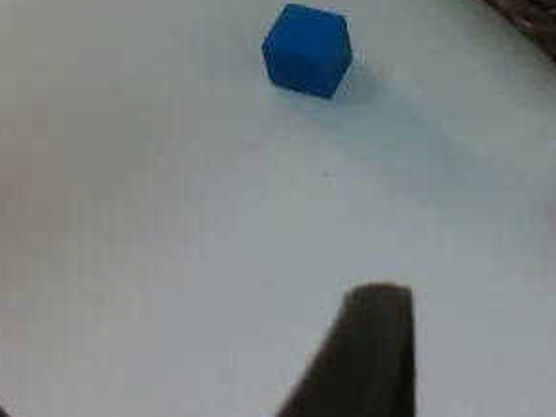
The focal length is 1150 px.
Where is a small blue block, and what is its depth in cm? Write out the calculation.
Position in the image: (306, 46)
Edges: (265, 39), (350, 61)
Apparent size = √((350 - 265)² + (61 - 39)²) = 88 px
Real size ≈ 4.0 cm
Distance = focal length · real size / apparent size = 1150 · 4.0 / 88 = 52.3 cm
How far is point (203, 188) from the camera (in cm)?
48.6
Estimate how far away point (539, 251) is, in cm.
46.0
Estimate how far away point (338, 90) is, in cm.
52.1
